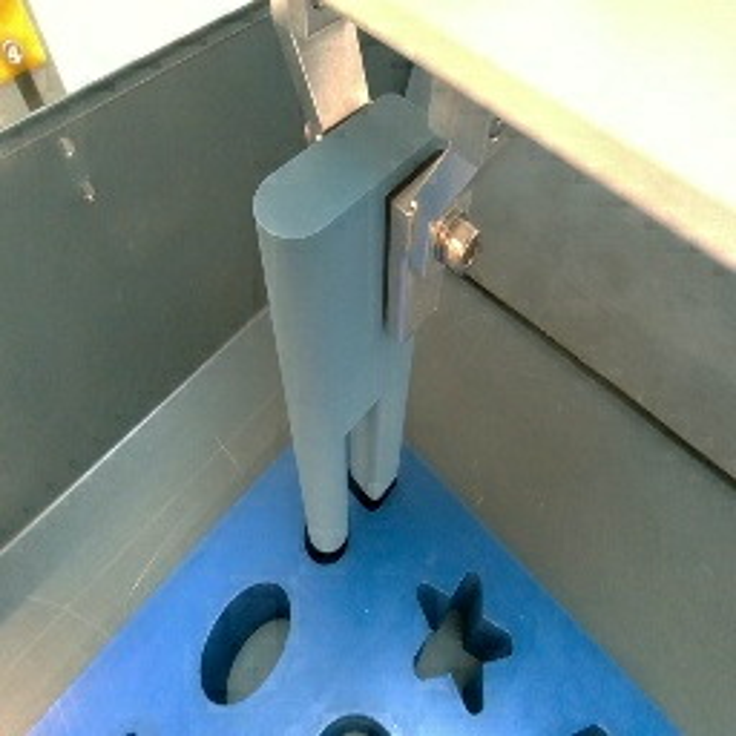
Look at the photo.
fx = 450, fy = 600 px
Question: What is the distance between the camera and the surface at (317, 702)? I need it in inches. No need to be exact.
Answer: 8in

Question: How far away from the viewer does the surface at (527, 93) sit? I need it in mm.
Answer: 68mm

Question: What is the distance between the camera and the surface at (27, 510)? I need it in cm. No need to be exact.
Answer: 27cm

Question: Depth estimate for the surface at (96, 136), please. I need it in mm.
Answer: 246mm

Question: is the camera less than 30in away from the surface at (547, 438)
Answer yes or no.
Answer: yes

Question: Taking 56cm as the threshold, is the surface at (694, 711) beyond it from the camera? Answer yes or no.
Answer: no

